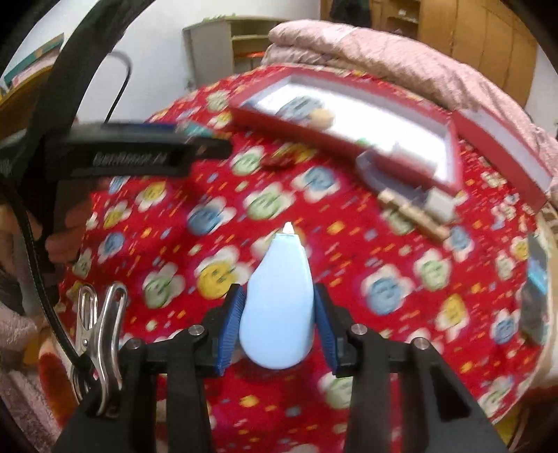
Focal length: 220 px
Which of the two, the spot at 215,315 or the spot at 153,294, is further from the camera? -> The spot at 153,294
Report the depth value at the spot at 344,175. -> Approx. 7.7 in
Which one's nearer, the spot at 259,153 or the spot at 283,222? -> The spot at 283,222
